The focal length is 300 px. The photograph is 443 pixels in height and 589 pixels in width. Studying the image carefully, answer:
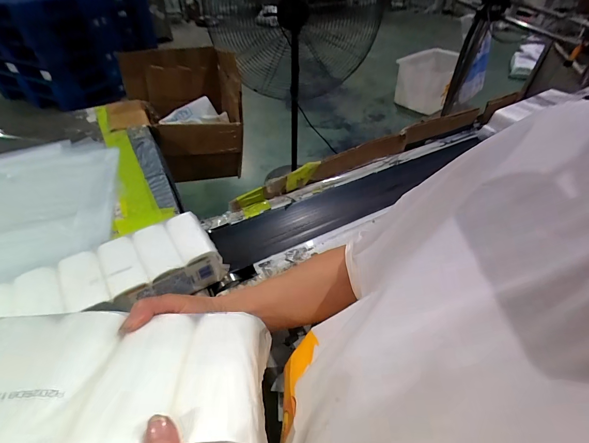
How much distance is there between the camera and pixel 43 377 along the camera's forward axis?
0.219 meters

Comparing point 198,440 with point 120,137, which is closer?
point 198,440

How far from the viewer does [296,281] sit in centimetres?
36.0

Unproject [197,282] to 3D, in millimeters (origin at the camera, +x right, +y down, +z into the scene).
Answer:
(-187, 117, 576)

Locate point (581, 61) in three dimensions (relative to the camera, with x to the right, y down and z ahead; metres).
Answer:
(0.951, -0.530, 0.990)

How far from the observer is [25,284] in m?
0.490

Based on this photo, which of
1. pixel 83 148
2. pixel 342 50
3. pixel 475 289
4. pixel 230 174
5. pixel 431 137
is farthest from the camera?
pixel 342 50

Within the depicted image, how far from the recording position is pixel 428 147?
1.035 m

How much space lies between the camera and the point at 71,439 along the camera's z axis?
0.603 feet

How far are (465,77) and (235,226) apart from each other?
4.443ft

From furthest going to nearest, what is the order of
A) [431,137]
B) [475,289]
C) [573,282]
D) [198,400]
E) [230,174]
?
[230,174]
[431,137]
[198,400]
[475,289]
[573,282]

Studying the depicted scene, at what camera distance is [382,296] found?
191 mm

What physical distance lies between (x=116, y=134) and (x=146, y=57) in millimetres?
340

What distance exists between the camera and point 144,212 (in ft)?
2.451

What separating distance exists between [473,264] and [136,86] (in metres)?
1.438

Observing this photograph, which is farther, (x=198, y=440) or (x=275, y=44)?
(x=275, y=44)

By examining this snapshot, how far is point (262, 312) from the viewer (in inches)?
13.67

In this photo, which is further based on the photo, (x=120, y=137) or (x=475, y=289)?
(x=120, y=137)

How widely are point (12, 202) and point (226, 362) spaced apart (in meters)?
0.813

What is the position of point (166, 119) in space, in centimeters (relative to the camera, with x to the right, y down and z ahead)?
(-53.2, -42.3, 124.4)

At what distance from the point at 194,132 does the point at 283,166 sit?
4.722 ft

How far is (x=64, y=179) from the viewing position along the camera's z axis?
0.791 metres

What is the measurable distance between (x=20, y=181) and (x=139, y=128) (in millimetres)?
389
